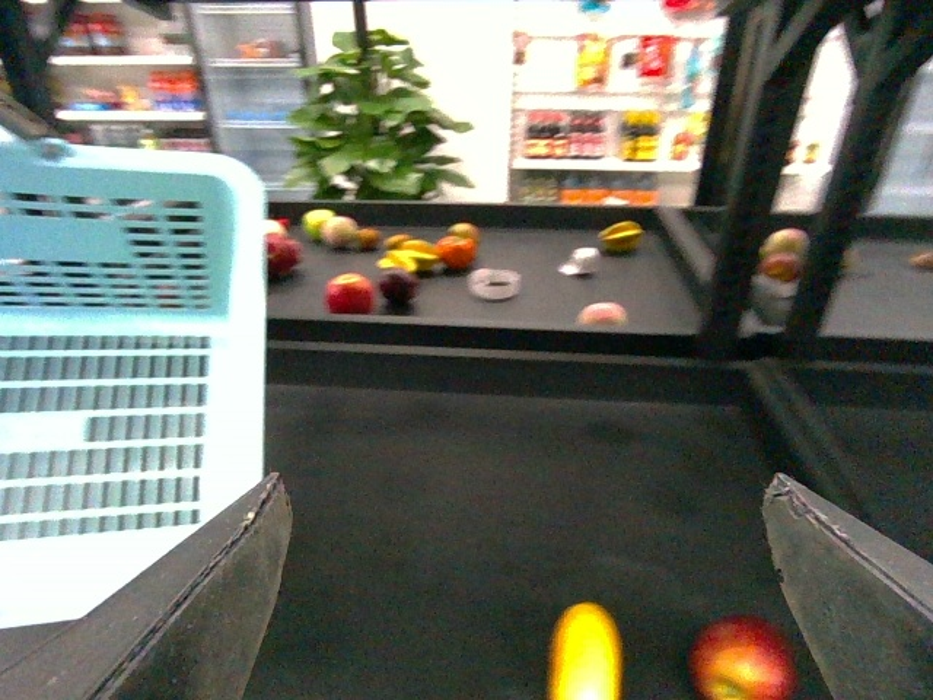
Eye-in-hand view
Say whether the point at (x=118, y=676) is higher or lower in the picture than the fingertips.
lower
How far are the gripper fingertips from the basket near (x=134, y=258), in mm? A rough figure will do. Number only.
429
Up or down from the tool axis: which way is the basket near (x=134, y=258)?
down
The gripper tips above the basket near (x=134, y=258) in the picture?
no
